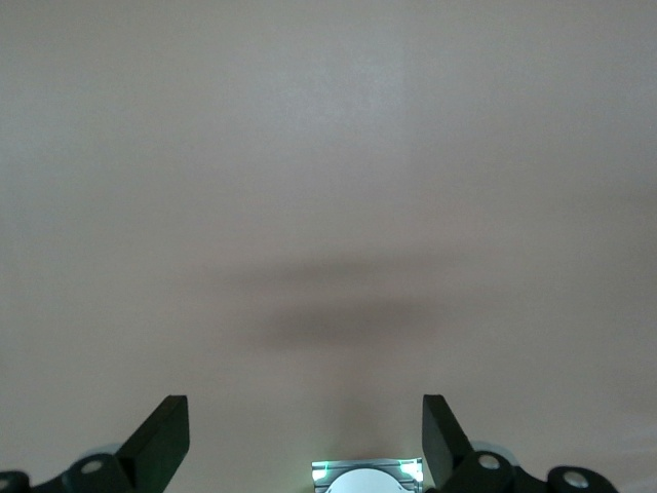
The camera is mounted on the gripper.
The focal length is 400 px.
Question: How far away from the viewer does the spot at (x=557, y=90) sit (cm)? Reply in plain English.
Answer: The camera depth at the spot at (x=557, y=90) is 55.8cm.

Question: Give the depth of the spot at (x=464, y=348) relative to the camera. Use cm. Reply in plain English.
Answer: The distance from the camera to the spot at (x=464, y=348) is 64.8cm.

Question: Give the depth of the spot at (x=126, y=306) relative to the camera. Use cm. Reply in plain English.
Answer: Seen from the camera, the spot at (x=126, y=306) lies at a depth of 64.5cm.

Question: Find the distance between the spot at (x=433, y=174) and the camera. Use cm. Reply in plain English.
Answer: Measured from the camera, the spot at (x=433, y=174) is 58.8cm away.

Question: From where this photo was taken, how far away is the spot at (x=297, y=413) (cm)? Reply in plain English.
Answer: The photo places the spot at (x=297, y=413) at a depth of 68.1cm.

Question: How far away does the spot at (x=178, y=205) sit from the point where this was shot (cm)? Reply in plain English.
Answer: The camera depth at the spot at (x=178, y=205) is 60.8cm.

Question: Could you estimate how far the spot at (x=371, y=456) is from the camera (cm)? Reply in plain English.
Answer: The photo places the spot at (x=371, y=456) at a depth of 69.8cm.

